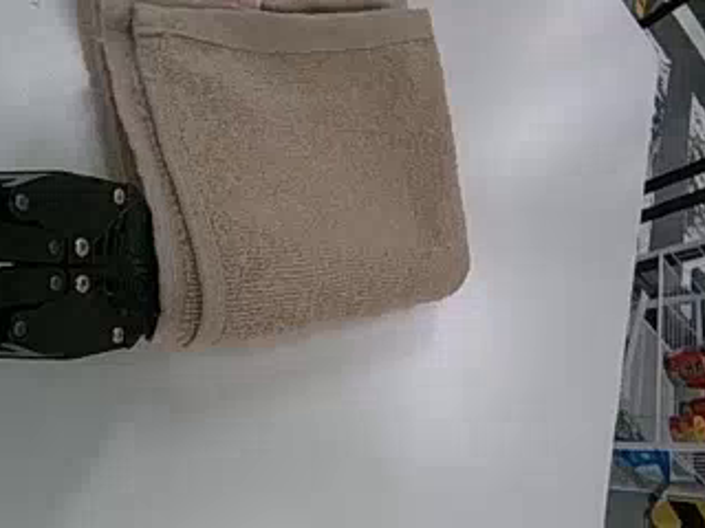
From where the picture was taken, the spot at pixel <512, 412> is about 31.0 centimeters away.
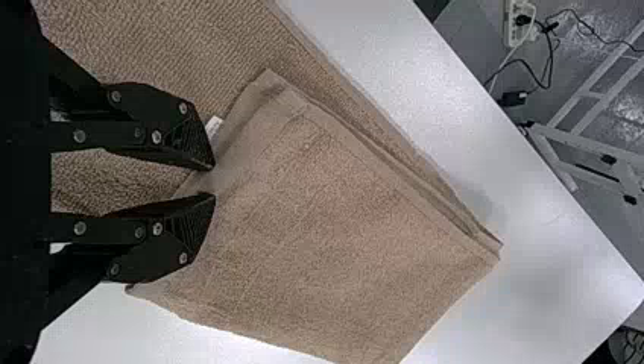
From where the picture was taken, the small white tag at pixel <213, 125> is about 19.5 centimeters away.
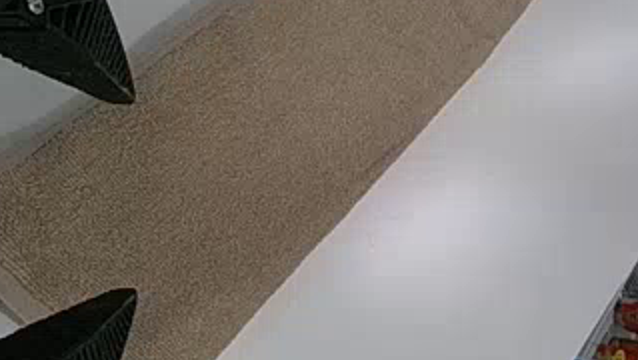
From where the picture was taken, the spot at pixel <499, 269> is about 44.8 centimeters away.
